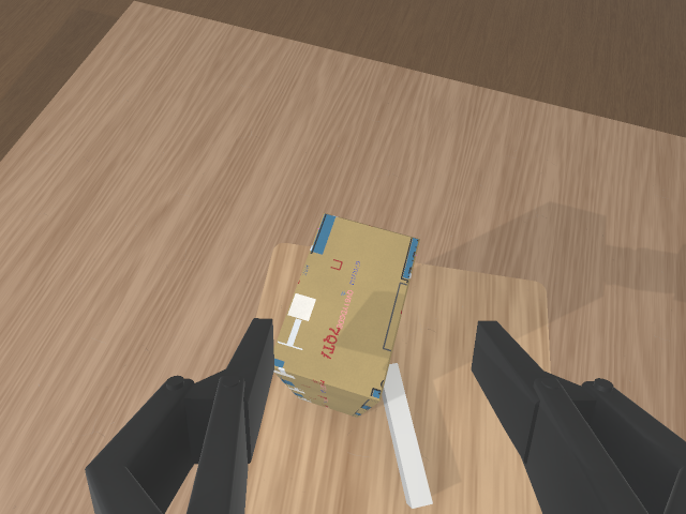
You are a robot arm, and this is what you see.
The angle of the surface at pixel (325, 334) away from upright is 90°.
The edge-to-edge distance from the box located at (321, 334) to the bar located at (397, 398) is 0.2 in.
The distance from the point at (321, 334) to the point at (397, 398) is 6.8 in.
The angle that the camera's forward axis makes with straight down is 24°.
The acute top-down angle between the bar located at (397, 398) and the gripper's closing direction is 78°.
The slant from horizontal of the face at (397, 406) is 0°.
